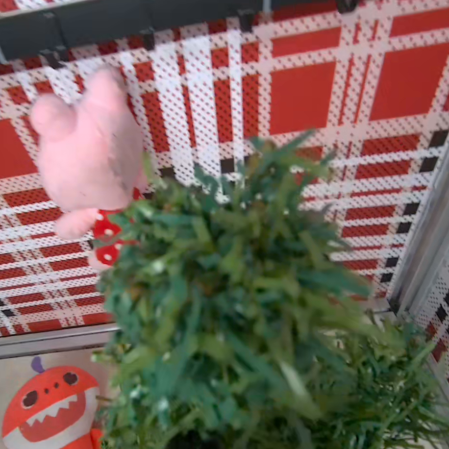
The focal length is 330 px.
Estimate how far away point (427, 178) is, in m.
0.439
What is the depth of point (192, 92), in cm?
36.3
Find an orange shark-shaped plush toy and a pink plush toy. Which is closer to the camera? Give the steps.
Orange shark-shaped plush toy: at (50, 434), depth ≈ 42.5 cm
Pink plush toy: at (89, 164), depth ≈ 30.8 cm
Compare the depths: 30.8 < 42.5
Answer: pink plush toy
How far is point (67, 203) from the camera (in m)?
0.334
